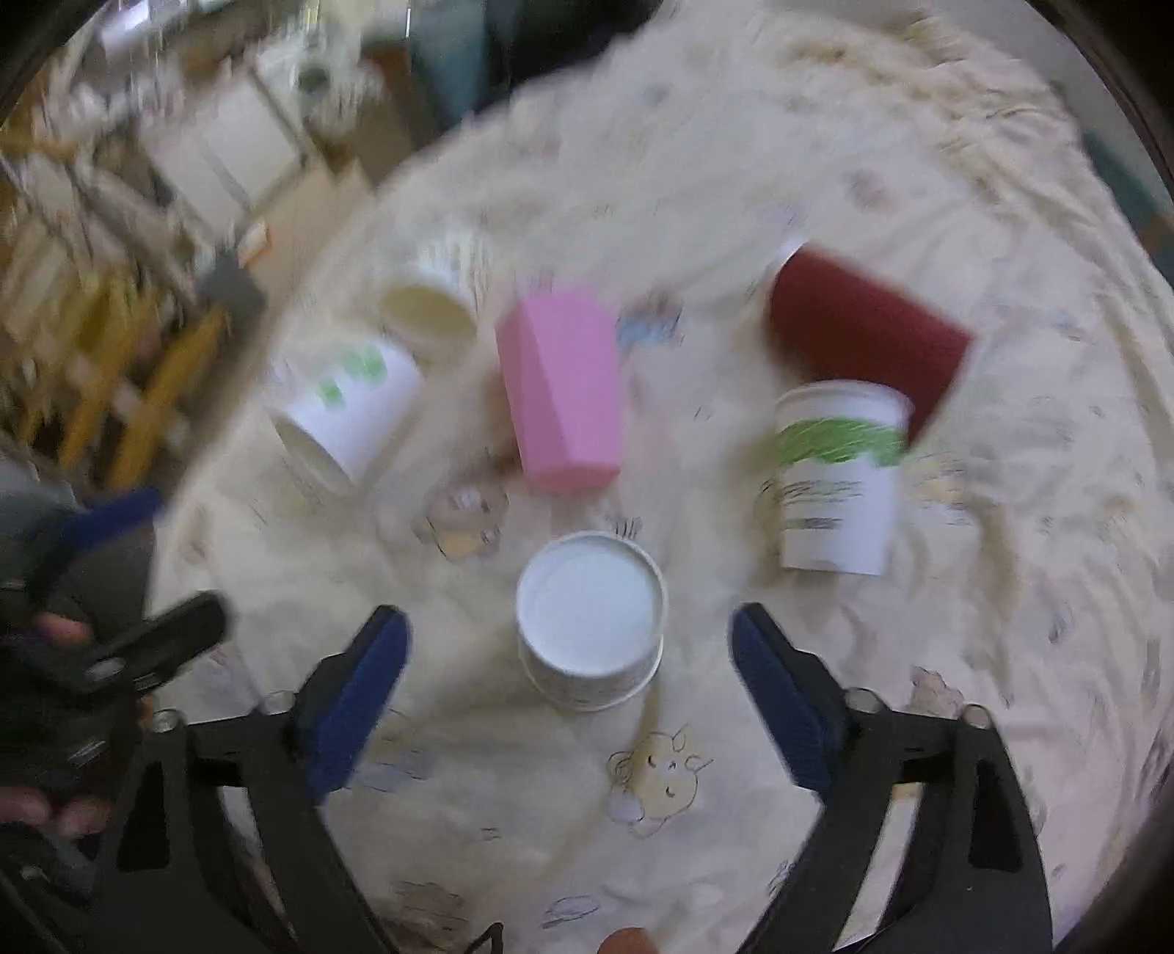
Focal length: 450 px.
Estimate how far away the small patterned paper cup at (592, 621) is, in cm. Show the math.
Actual span ~ 5.2 cm
Edges: (514, 621), (665, 621)
Span in pixels = 665 - 514 = 151 px
Depth = focal length * actual span / span in pixels = 450 * 5.2 / 151 = 15.5 cm
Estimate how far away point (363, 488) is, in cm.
26.1
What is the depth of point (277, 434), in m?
0.251
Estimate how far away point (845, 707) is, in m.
0.064
